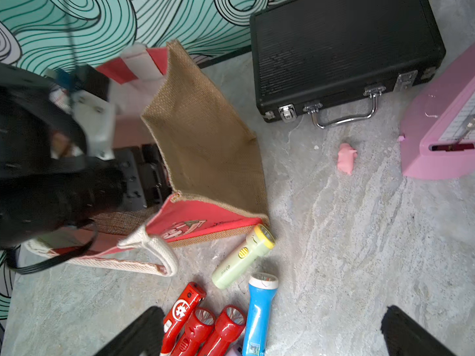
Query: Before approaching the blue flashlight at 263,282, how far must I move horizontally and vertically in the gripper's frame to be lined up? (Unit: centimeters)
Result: 1 centimeter left; 18 centimeters down.
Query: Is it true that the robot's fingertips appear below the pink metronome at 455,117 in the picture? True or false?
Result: True.
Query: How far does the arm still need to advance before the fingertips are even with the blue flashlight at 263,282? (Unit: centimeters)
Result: 19 centimeters.
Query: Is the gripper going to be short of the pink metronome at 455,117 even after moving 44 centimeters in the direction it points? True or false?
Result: False.
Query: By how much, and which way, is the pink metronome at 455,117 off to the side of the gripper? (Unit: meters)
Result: 0.22 meters right.
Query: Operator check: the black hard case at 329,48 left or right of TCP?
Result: Right.
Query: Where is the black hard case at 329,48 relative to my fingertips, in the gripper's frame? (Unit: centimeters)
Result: Move 10 centimeters right, 13 centimeters up and 38 centimeters forward.
